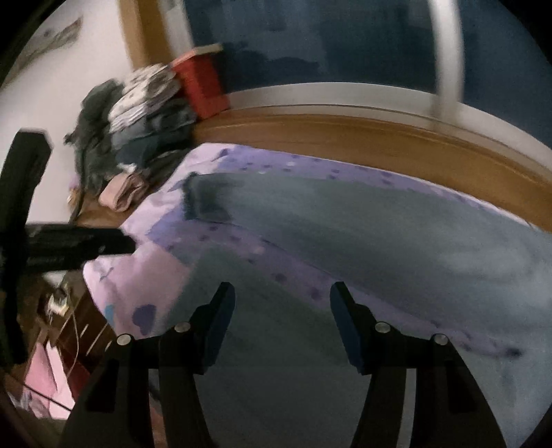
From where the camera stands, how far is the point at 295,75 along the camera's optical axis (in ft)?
1.315

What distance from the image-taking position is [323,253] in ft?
0.746

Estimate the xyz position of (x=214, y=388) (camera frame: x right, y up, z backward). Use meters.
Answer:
(-0.055, -0.137, -0.140)

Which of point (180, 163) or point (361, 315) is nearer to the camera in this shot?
point (361, 315)

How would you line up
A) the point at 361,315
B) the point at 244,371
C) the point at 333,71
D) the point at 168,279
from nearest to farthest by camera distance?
the point at 361,315 → the point at 244,371 → the point at 168,279 → the point at 333,71

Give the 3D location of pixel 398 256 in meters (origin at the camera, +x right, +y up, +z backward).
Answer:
(0.131, -0.028, -0.201)

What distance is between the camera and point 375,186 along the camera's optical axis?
283 millimetres

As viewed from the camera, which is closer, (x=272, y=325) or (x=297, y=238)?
(x=272, y=325)

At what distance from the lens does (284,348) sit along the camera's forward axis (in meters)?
0.161

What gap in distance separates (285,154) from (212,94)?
314 mm

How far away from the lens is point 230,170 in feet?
1.334

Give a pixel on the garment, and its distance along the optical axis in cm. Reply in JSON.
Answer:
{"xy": [345, 220], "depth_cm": 25.2}

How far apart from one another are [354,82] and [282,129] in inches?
7.67

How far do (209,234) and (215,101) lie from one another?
0.433 metres

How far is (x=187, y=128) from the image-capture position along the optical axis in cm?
48.0

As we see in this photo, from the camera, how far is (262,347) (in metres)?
0.164

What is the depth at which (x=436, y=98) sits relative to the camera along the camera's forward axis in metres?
0.260

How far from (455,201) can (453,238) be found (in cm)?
8.0
